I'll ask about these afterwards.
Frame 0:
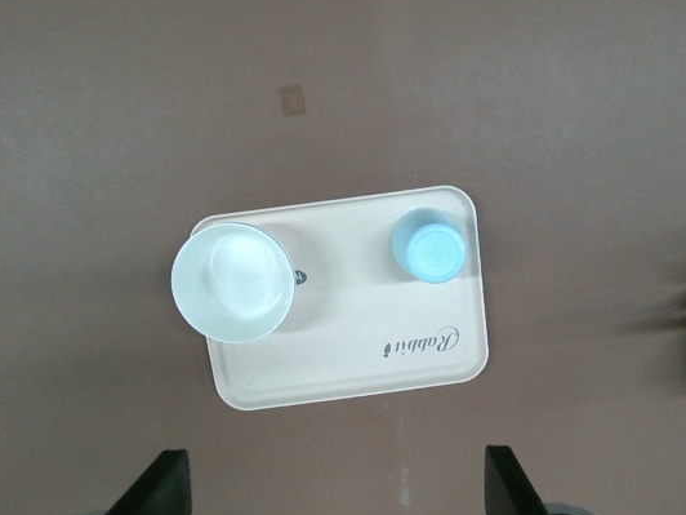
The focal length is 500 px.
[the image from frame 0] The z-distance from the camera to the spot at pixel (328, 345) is 55.8 centimetres.
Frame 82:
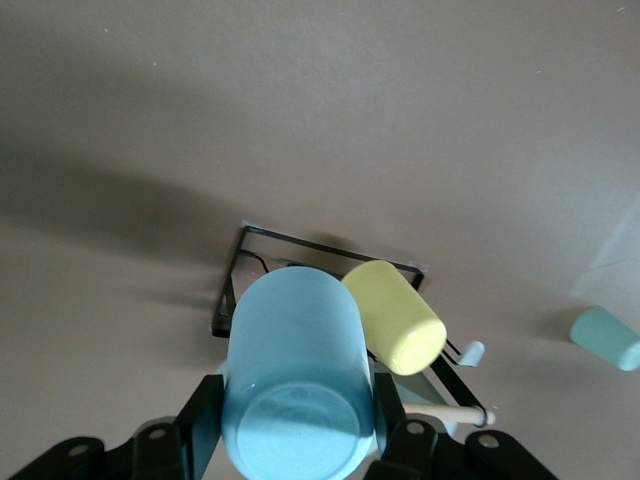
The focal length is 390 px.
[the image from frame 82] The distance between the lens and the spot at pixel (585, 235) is 55.7 centimetres.
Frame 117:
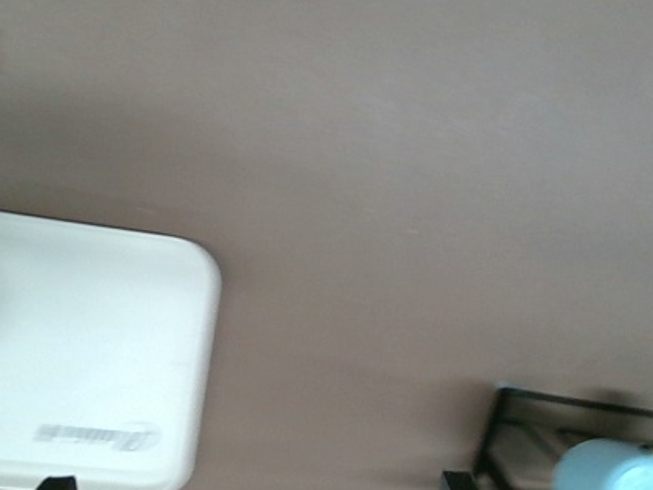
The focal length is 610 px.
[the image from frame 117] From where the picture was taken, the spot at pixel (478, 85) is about 45.6 centimetres away.
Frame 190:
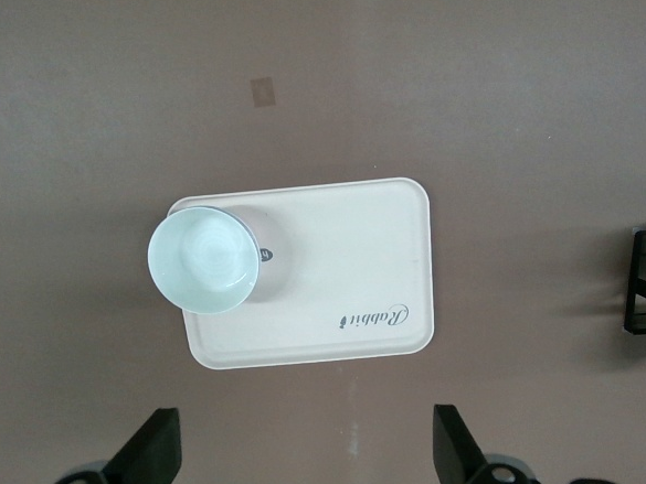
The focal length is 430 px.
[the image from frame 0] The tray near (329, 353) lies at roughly 56.0 centimetres from the camera.
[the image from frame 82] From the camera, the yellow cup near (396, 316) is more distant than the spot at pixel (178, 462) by 23.0 centimetres.
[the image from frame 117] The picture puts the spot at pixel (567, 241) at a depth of 49.9 centimetres.
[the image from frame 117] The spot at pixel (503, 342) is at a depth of 51.3 centimetres.
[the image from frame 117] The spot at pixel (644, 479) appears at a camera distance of 36.3 centimetres.
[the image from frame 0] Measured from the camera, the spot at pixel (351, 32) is 50.9 centimetres away.
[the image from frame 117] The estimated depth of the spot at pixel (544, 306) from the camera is 51.1 centimetres.
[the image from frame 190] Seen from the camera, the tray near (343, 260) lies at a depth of 51.6 centimetres.
